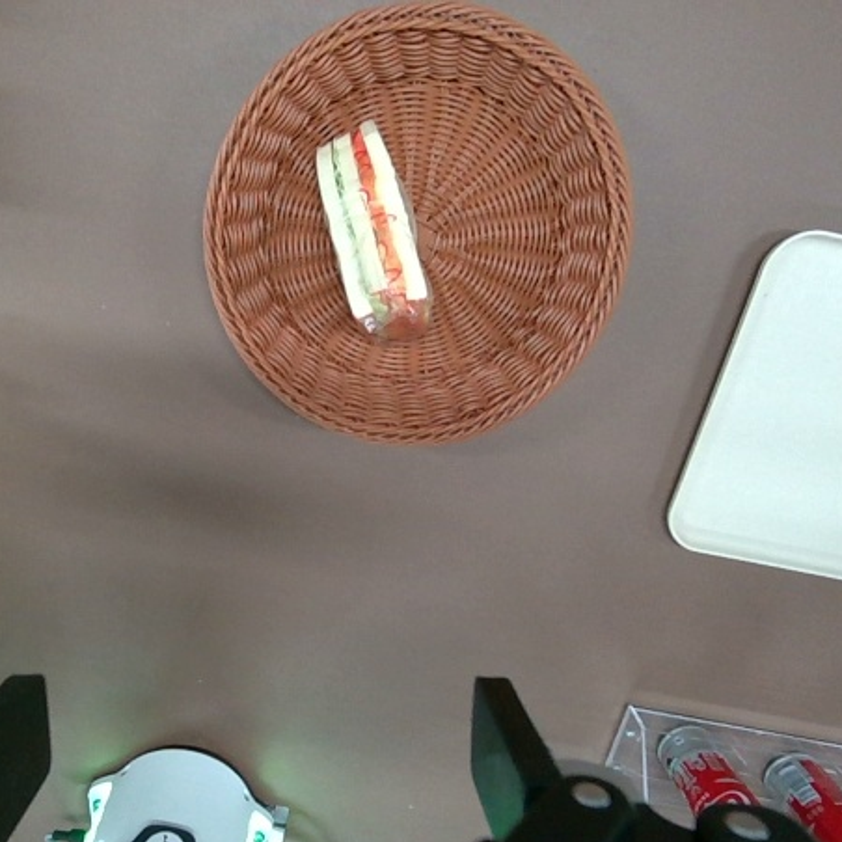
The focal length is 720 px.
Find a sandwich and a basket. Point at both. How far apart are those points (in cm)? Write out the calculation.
Sandwich: pixel (371, 222), depth ≈ 46.1 cm
Basket: pixel (539, 280), depth ≈ 54.0 cm
Offset across the image ≈ 13.2 cm
Depth offset = 54.0 − 46.1 = 7.9 cm
Straight-line distance = √(offset across the image² + depth offset²) = √(13.2² + 7.9²) = 15.4 cm
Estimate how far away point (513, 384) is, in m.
0.539
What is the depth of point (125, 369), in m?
0.595
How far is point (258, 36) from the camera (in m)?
0.510
